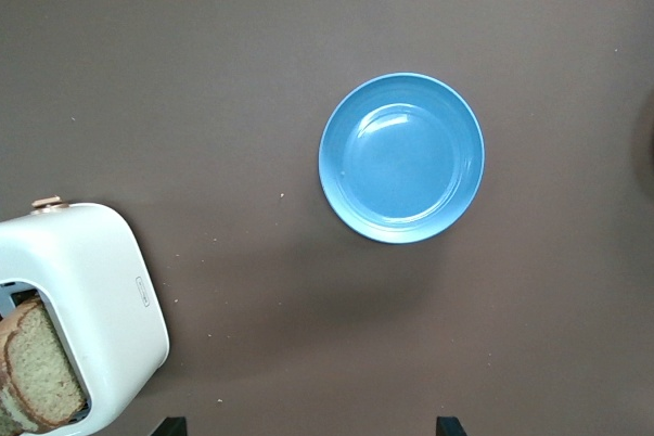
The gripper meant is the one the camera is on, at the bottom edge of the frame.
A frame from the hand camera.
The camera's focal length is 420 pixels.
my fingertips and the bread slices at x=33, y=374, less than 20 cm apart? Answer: No
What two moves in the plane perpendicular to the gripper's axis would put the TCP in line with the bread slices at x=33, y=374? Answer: Left: 25.2 cm; down: 4.8 cm
